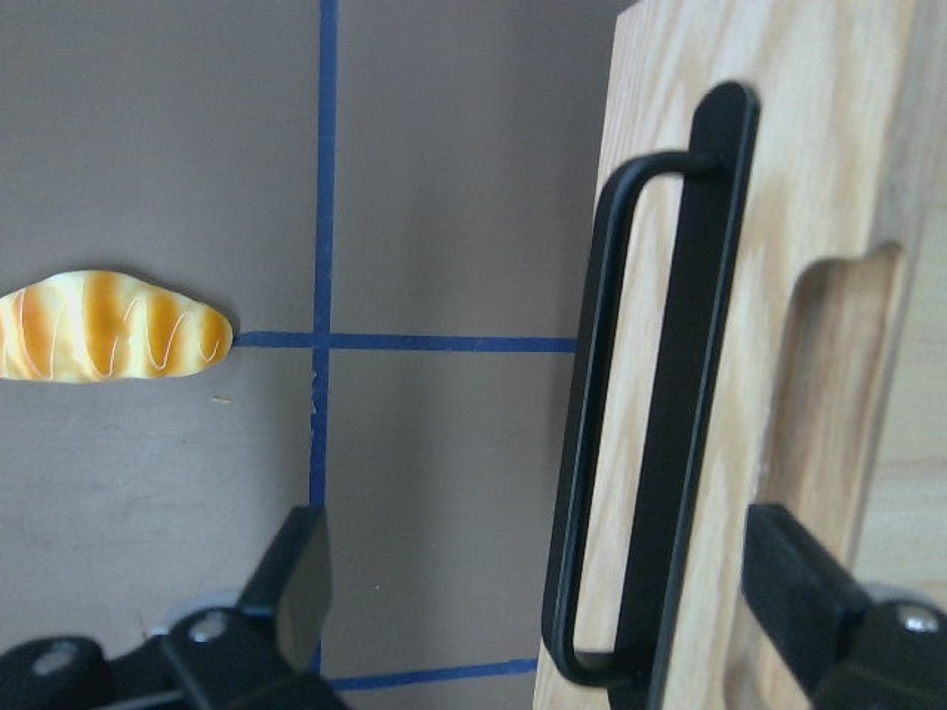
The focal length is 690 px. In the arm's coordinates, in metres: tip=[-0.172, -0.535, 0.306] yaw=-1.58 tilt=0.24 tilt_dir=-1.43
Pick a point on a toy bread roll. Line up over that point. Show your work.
Toy bread roll: pixel (80, 326)
Going straight down, the gripper lands at: (412, 351)
Error right in the picture ≈ -0.157 m
Error up in the picture ≈ 0.027 m
Picture right, in the arm's axes = (cos(yaw), sin(yaw)) = (cos(-1.58), sin(-1.58)) = (-0.009, -1.000)
Picture up, in the arm's axes = (-sin(yaw), cos(yaw)) = (1.000, -0.009)
Move = error right × picture right + error up × picture up = -0.157 × (-0.009, -1.000) + 0.027 × (1.000, -0.009) = (0.028, 0.157) m
New position = tip + move = (-0.172, -0.535) + (0.028, 0.157) = (-0.144, -0.378) m
Length of the move = √(0.028² + 0.157²) = 0.159 m
Lined up before moving (within 0.02 m)? 0.159 ≥ 0.02, so no
